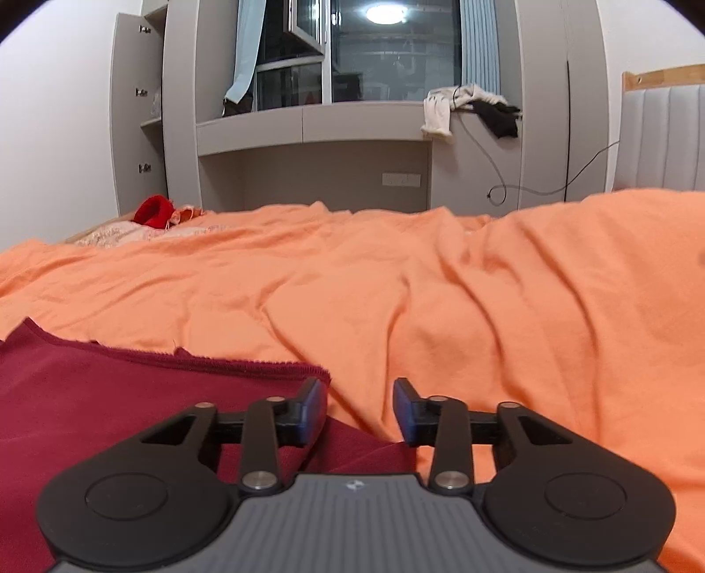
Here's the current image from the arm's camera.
the surface at (426, 406) depth from viewpoint - 95 mm
viewer distance to the surface at (162, 303) - 336 mm
the surface at (377, 121) distance from viewpoint - 1456 mm
viewer distance to the surface at (575, 343) - 216 mm
less depth (the surface at (287, 180) vs the surface at (637, 346)) - the surface at (637, 346)
